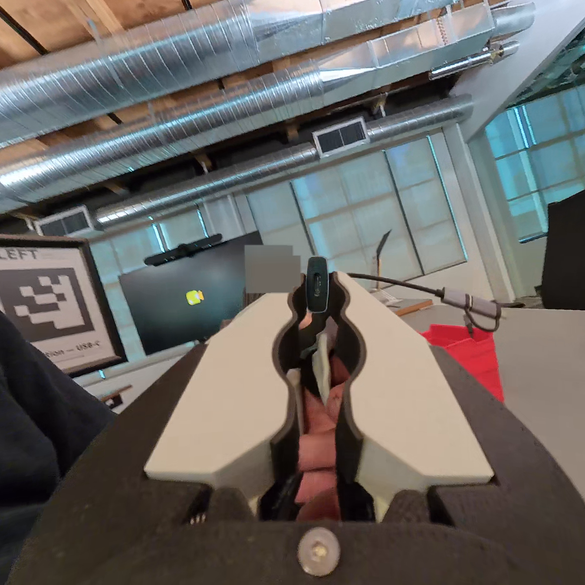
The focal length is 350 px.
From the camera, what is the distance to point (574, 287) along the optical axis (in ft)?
3.71

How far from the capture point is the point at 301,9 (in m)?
2.59

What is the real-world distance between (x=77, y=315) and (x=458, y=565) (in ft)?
2.96

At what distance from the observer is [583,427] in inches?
13.35

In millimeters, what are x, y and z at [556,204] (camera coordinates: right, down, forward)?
(1038, -334, 1314)

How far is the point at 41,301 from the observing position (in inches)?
29.78

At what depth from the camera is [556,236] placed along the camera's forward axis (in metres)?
1.31

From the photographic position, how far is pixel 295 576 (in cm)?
4.5

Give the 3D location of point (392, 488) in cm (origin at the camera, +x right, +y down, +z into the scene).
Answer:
(2.0, 3.8, 6.4)

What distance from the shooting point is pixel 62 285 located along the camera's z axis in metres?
0.80

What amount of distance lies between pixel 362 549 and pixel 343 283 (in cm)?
8.4

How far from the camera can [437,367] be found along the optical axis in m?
0.08

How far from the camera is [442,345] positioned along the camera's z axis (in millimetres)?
613

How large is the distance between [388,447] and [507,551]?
0.077ft

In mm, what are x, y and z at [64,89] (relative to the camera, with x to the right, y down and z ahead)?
(-1576, -1395, 2674)
